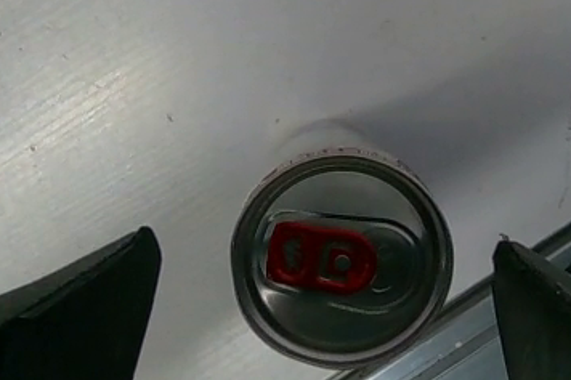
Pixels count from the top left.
1. Camera-to-can at (342, 258) range? Tell me briefly.
Somewhere near 143 millimetres.
2. L/R offset to the can at (342, 258) from the tips? Tell me briefly.
4 millimetres right or so.
